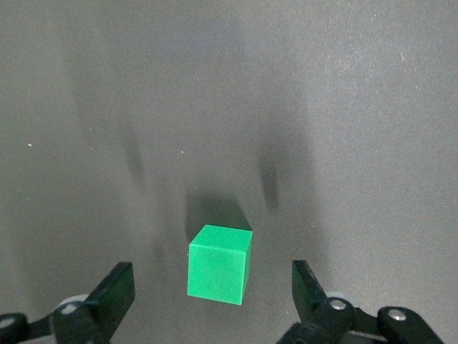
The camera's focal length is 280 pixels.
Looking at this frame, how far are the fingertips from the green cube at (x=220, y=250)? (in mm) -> 18
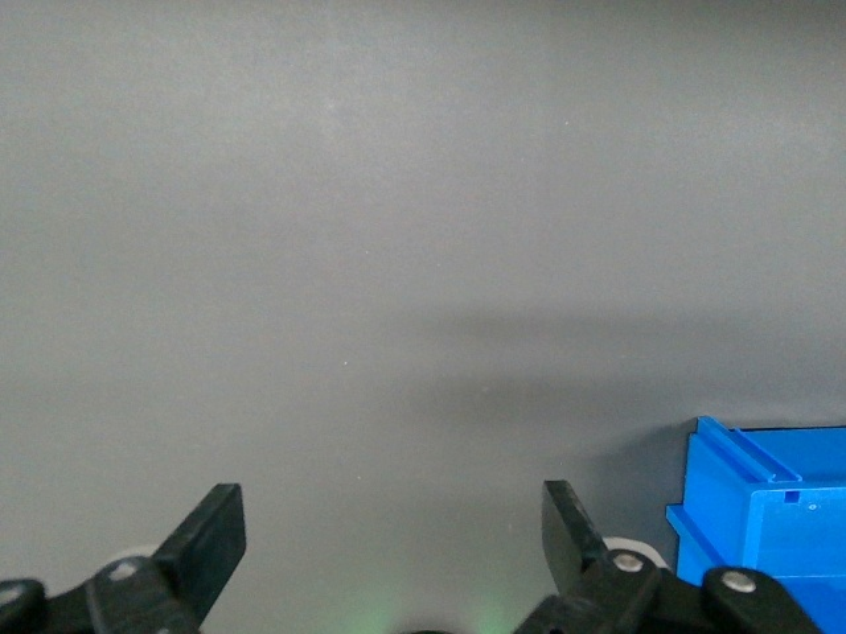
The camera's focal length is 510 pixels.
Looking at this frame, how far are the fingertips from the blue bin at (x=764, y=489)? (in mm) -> 431
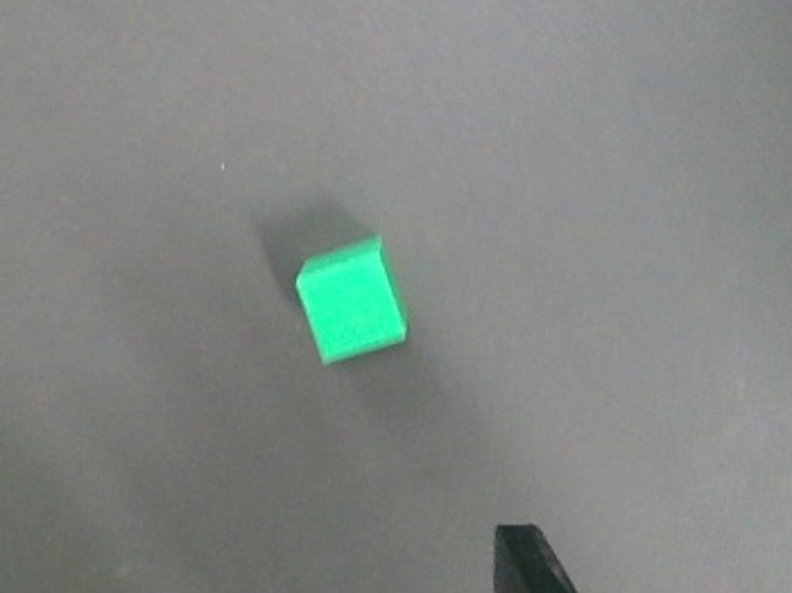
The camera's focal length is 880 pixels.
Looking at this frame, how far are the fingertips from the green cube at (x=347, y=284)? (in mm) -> 189
